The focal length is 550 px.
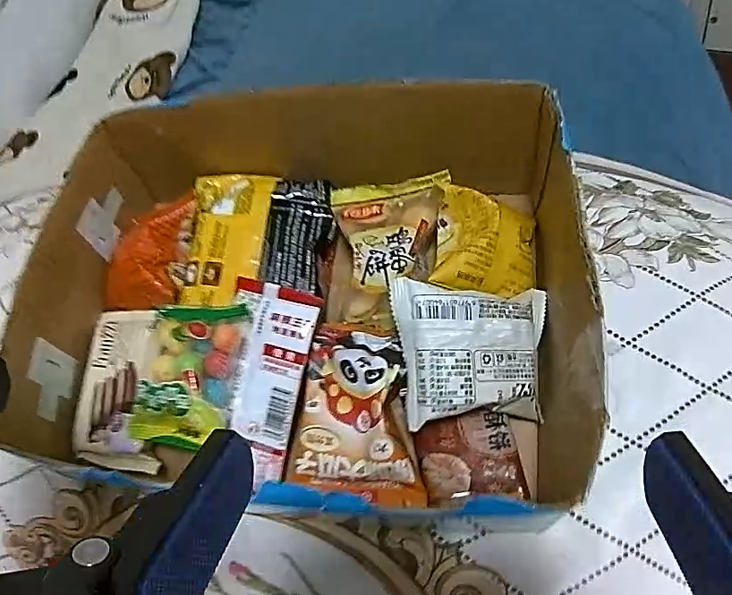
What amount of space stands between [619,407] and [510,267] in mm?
109

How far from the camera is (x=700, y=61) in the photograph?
2.777 feet

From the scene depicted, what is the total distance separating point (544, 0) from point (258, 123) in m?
0.95

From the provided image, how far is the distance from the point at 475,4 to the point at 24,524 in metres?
1.17

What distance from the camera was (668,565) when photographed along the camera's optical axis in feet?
0.79

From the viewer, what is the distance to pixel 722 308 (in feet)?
0.96

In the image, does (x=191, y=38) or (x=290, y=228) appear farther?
(x=191, y=38)

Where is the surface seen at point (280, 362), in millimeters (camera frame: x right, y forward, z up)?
(-52, 329, -39)

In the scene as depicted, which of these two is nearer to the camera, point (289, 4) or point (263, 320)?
point (263, 320)

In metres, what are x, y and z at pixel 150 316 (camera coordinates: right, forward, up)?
(-0.146, 0.351, -0.013)

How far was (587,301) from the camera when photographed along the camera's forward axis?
24.8cm

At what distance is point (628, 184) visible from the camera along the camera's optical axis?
0.40 metres

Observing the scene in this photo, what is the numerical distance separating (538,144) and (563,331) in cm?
13.0

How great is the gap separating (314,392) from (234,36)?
1121 millimetres

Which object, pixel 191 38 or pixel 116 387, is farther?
pixel 191 38

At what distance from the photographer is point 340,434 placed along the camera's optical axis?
12.23 inches

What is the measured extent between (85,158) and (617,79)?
0.87m

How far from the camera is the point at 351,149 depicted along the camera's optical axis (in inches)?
13.95

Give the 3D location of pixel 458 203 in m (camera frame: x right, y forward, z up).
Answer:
(0.059, 0.345, 0.060)

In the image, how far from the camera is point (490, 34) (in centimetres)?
97.3

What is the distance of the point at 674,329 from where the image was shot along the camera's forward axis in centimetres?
29.6
